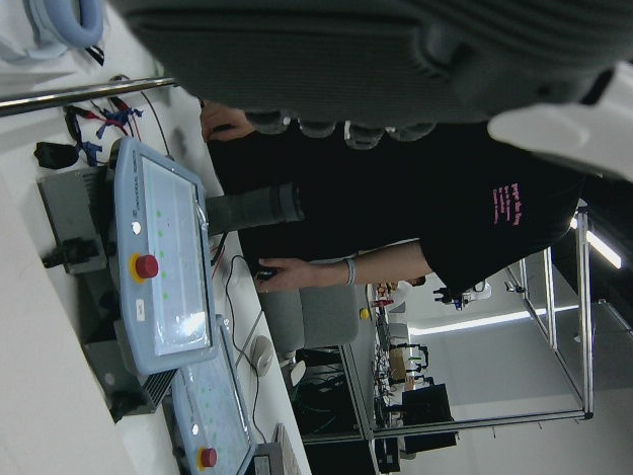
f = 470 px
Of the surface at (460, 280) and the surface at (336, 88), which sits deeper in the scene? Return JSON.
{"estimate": "surface at (460, 280)"}

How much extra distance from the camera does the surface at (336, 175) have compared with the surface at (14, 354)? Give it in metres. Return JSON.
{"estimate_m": 0.596}

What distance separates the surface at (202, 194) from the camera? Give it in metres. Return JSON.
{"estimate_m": 0.781}

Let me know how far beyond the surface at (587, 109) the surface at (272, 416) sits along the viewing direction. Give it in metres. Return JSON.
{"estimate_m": 0.954}

